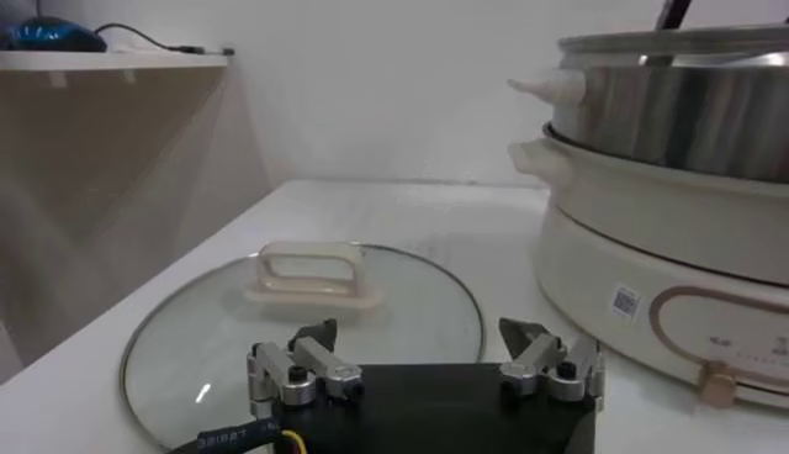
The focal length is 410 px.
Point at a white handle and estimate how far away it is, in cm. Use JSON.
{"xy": [540, 160], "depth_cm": 32.2}
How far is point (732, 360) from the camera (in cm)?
24.5
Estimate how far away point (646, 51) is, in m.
0.236
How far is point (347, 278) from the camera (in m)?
0.371
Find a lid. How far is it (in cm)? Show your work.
Pixel: (403, 310)
Edges: (121, 374), (457, 279)
Apparent size = sqrt((457 - 121)**2 + (374 - 279)**2) = 349 px
Real size ~ 28.7 cm
Distance from the camera = focal length * real size / apparent size = 410 * 28.7 / 349 = 33.7 cm
